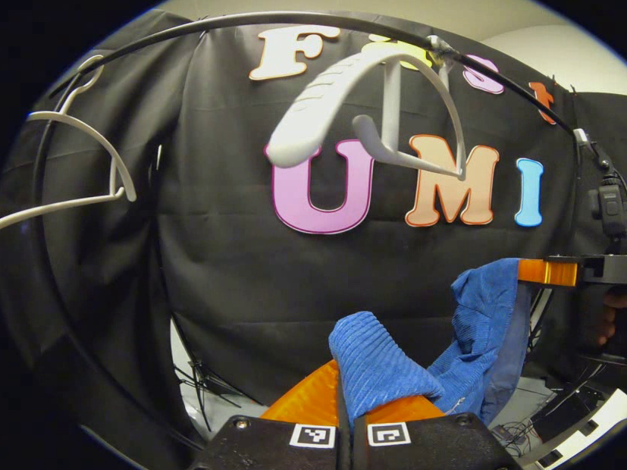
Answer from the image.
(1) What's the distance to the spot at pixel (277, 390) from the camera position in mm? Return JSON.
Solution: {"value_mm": 762}
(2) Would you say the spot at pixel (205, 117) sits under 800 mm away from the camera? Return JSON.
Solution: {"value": true}
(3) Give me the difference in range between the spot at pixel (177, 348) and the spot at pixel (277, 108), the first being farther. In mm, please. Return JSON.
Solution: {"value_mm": 174}
